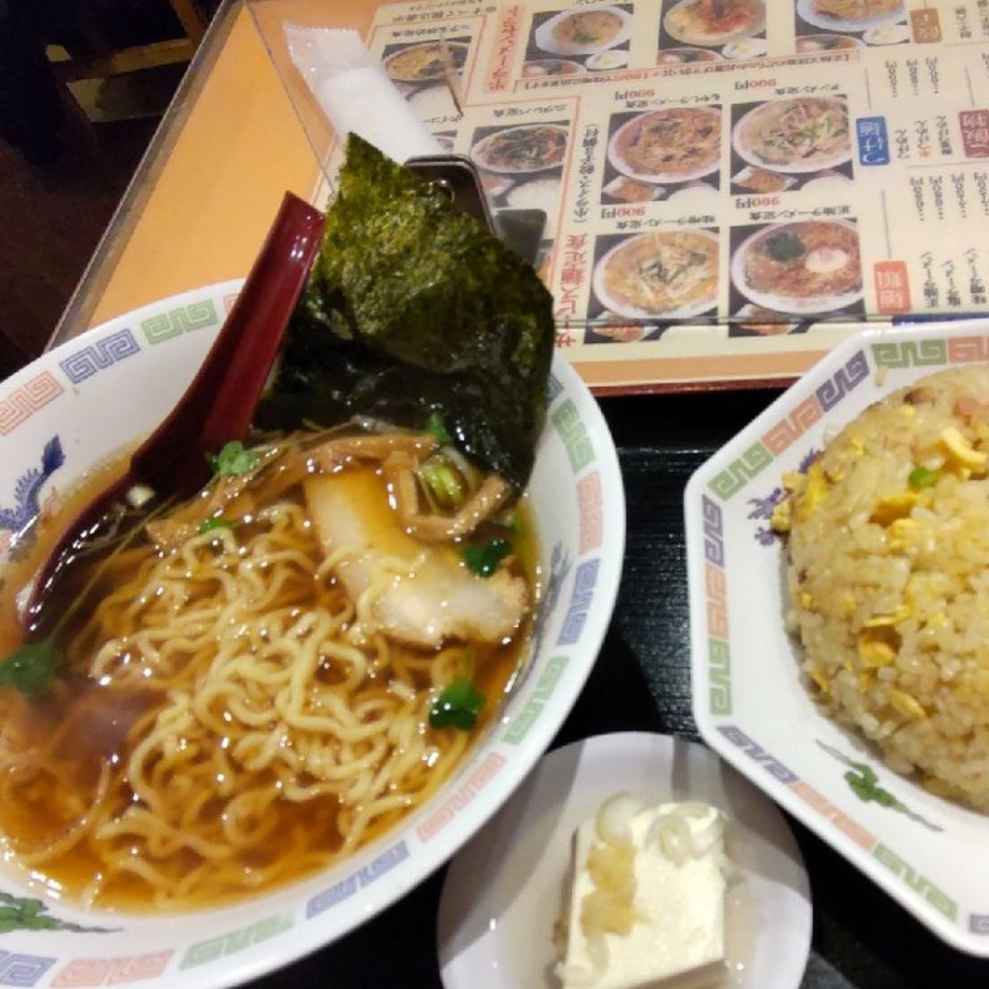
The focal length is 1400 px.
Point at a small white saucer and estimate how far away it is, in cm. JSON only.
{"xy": [529, 909], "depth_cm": 33.7}
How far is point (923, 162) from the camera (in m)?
0.48
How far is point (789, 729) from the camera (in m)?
0.34
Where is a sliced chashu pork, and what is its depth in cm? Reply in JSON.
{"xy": [426, 567], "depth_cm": 36.7}
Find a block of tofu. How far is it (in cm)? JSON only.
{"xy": [641, 908], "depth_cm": 31.5}
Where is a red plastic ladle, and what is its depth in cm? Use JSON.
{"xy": [199, 407], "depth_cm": 37.6}
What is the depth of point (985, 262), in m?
0.45
